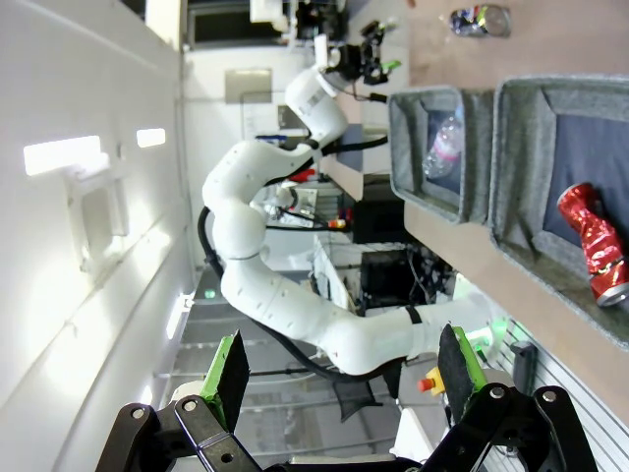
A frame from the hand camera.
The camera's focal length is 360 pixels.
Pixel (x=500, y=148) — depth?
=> 40.3 centimeters.
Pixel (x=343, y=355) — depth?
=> 68.7 centimeters.
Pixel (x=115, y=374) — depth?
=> 249.3 centimeters.
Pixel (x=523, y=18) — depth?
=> 37.7 centimeters.
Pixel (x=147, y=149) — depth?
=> 373.3 centimeters.
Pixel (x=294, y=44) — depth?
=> 419.5 centimeters.
